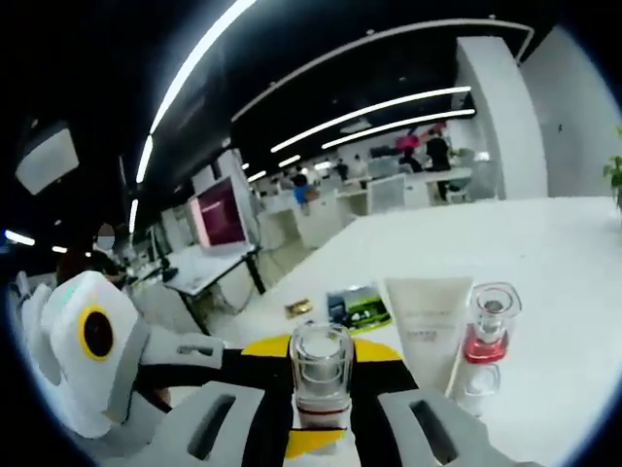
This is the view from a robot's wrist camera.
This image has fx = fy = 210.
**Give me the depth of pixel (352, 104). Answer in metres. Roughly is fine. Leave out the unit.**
3.29

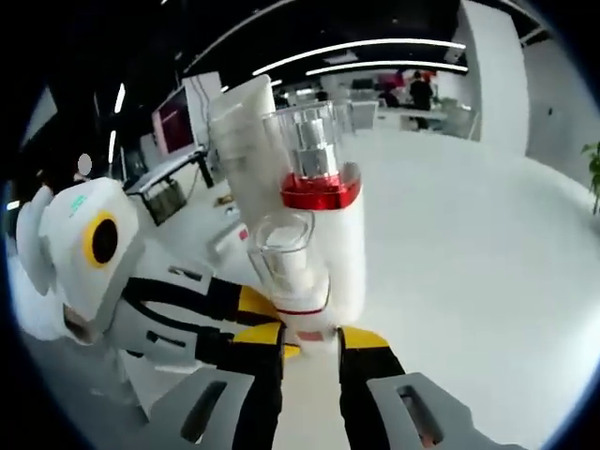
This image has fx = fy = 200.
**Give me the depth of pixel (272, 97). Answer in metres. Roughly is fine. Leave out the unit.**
0.08

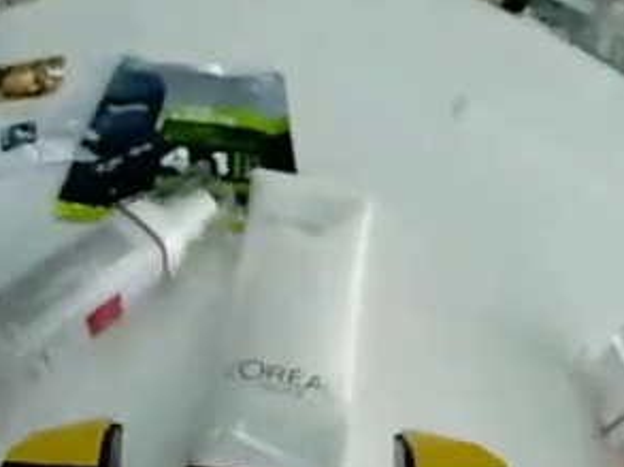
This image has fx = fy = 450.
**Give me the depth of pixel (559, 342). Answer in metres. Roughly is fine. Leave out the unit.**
0.19

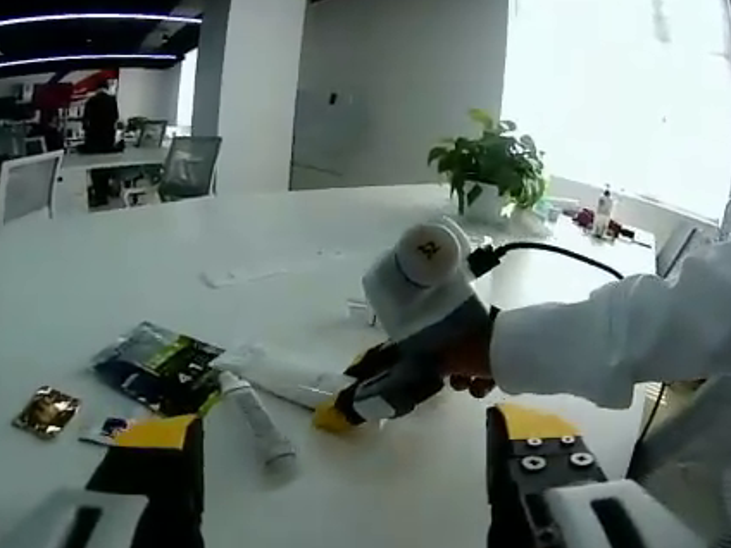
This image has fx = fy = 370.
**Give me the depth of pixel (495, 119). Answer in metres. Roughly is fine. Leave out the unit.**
2.41

